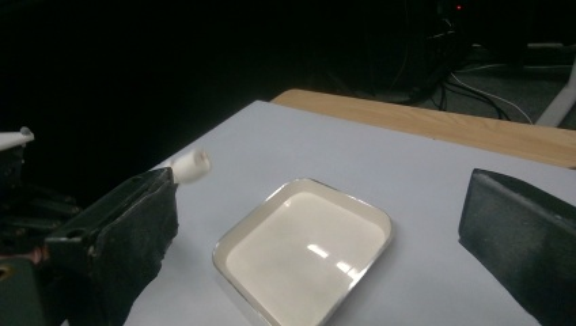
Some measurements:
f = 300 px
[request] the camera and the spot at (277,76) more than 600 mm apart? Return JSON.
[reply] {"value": true}
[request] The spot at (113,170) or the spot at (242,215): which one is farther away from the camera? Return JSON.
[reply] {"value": "spot at (113,170)"}
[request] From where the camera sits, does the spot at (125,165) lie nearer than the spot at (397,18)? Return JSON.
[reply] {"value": true}
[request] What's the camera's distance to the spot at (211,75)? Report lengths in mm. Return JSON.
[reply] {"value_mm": 1184}
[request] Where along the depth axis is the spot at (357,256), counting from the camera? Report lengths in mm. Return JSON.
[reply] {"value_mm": 283}
